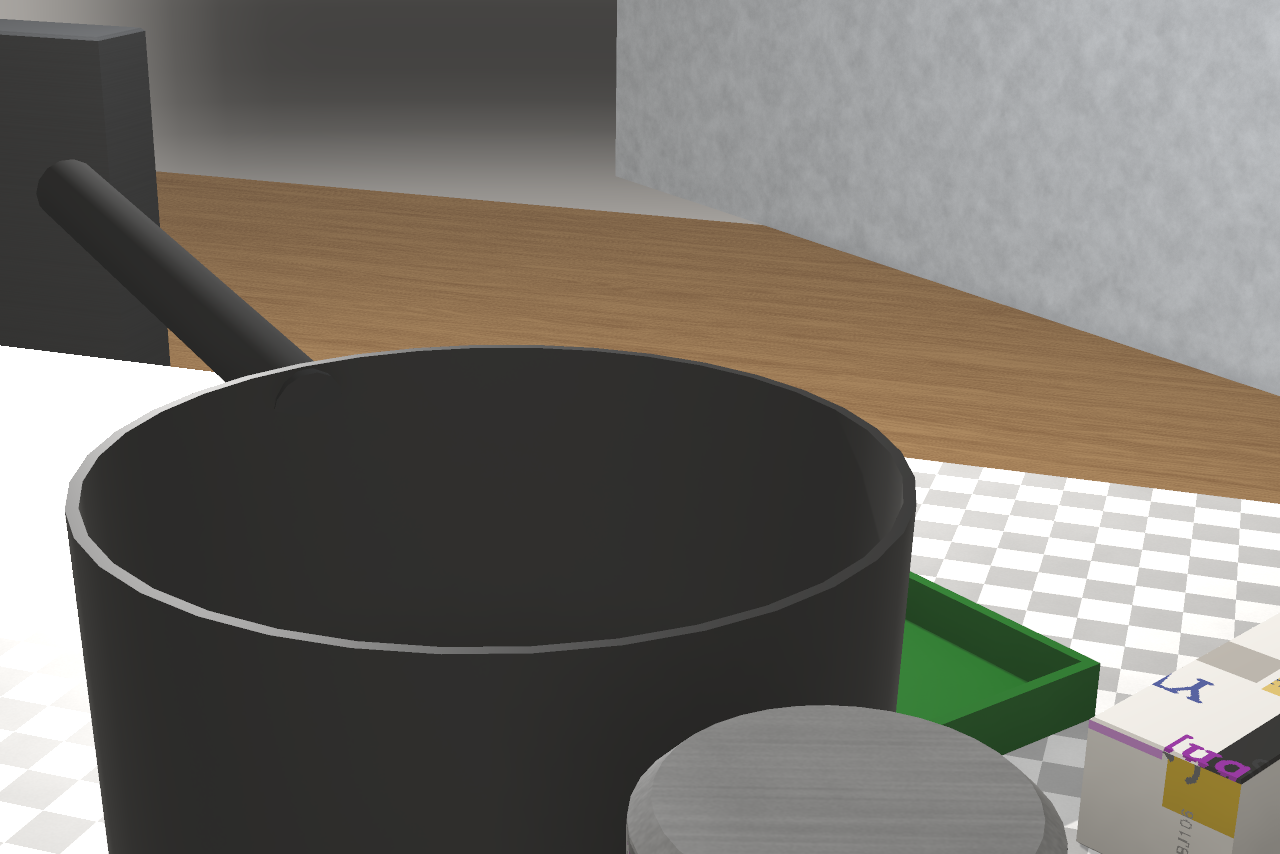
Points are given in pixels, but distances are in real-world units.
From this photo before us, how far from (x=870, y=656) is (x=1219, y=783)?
11.9cm

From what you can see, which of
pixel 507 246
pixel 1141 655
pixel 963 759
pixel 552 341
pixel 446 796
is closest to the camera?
pixel 963 759

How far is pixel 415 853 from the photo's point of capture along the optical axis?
36.4cm

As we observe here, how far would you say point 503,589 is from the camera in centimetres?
55.6

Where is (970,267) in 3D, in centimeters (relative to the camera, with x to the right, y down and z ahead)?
(82.8, -40.0, 459.4)

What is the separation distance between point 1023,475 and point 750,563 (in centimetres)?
27.1

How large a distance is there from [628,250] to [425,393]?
4.470 m

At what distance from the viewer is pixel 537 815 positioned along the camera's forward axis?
36.1 centimetres

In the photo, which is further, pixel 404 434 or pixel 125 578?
pixel 404 434

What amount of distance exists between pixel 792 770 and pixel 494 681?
6.4cm

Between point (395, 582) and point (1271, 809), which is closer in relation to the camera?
point (1271, 809)

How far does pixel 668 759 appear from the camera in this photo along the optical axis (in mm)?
321

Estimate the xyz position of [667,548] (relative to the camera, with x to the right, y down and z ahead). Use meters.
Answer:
(0.008, 0.036, 0.541)

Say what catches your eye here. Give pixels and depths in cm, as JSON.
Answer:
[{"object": "pot", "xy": [451, 555], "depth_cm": 55.0}]

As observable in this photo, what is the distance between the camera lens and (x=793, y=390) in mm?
499

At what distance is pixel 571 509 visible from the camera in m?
0.547

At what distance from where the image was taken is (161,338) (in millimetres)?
2323

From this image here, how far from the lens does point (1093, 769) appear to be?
19.26 inches
